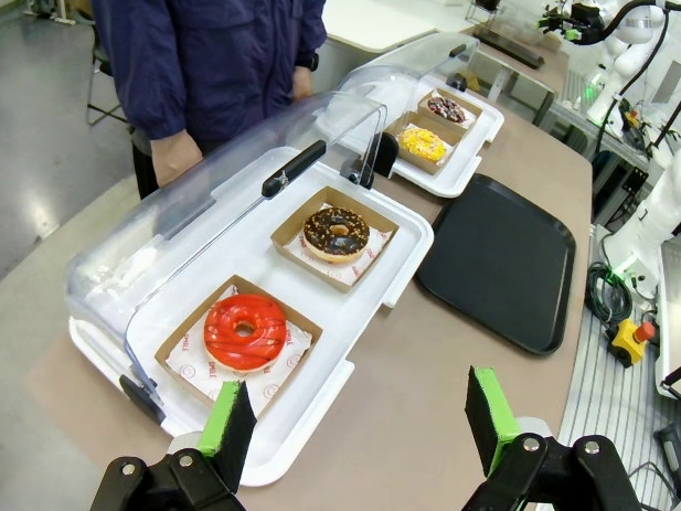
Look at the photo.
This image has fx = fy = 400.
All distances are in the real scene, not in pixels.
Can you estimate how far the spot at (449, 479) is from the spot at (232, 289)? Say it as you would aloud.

fourteen inches

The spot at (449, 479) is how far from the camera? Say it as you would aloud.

fifteen inches

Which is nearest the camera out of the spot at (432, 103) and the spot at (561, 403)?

the spot at (561, 403)

